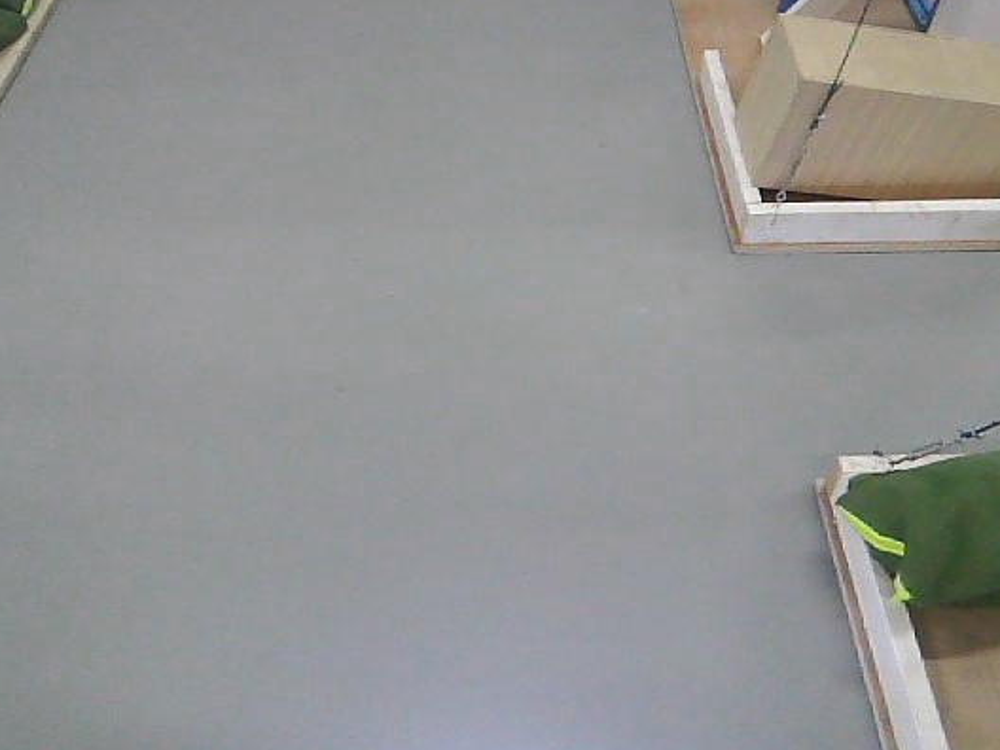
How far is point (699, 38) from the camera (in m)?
2.274
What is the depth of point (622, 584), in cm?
137.4
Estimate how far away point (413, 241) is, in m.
1.852
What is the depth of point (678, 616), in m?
1.347
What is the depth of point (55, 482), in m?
1.502
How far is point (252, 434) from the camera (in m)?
1.540
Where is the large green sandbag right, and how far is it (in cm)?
(989, 525), 122.6 cm
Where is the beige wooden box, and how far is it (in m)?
(824, 105), 1.648 m
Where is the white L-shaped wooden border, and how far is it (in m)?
(949, 218), 1.772 m
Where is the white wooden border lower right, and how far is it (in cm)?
(883, 631), 124.0 cm
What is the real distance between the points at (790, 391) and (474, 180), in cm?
78.2
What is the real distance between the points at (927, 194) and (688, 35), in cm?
78.0
